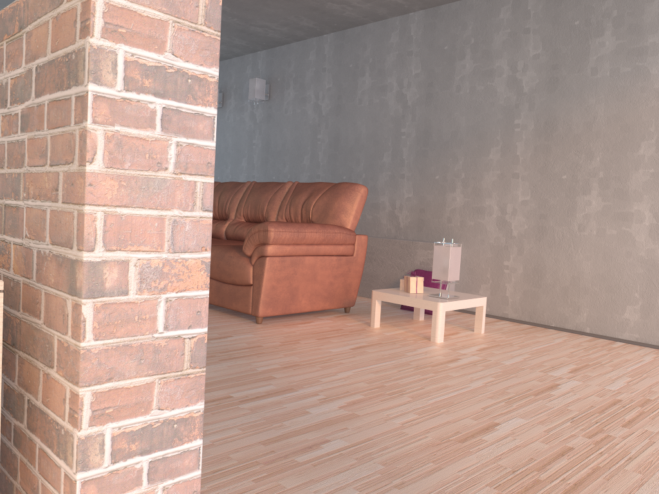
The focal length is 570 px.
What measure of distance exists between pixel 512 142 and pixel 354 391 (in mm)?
2640

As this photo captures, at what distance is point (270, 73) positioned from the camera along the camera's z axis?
6.21 meters

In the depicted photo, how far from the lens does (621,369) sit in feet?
9.77

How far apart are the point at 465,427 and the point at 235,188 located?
3.53 m

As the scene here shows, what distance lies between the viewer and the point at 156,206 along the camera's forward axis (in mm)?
827

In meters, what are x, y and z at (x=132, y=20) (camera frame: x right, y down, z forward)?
(-0.27, -0.31, 0.78)

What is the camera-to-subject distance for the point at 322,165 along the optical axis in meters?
5.65

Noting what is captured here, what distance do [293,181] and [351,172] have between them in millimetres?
809

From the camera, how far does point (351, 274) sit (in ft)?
13.4

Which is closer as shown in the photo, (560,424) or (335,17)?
(560,424)

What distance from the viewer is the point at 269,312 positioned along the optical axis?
3624 mm

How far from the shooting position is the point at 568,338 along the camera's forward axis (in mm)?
3732

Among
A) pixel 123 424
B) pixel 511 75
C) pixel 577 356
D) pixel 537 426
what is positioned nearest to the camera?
pixel 123 424

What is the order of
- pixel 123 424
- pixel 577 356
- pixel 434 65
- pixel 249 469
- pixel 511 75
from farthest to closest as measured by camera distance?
pixel 434 65, pixel 511 75, pixel 577 356, pixel 249 469, pixel 123 424

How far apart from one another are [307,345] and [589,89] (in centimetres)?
256

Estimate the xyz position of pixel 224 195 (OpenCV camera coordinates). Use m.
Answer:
(-0.94, -0.46, 5.08)

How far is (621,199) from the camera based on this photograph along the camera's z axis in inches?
146

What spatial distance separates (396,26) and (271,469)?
4.31 m

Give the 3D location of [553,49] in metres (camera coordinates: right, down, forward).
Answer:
(1.57, -1.39, 4.01)

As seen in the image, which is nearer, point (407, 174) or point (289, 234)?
point (289, 234)

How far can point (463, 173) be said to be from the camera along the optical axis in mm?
4525

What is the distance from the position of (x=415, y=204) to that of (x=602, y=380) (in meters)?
2.41

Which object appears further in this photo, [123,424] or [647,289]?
[647,289]
